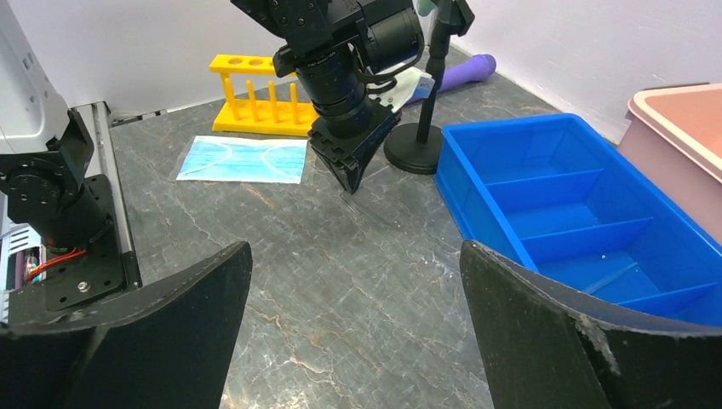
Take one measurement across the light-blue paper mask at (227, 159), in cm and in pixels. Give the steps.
Physical size: about 17.4 cm
Edges: (185, 158), (304, 161)
Apparent size = sqrt((304 - 185)^2 + (161 - 158)^2) = 119 px
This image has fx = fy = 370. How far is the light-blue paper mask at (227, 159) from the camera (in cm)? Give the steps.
Distance from the camera = focal length * physical size / apparent size = 370 * 17.4 / 119 = 54.1 cm
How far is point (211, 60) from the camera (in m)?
0.68
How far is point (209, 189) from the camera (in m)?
0.50
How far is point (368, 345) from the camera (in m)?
0.36
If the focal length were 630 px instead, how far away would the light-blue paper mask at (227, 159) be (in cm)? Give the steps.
Distance from the camera = focal length * physical size / apparent size = 630 * 17.4 / 119 = 92.1 cm
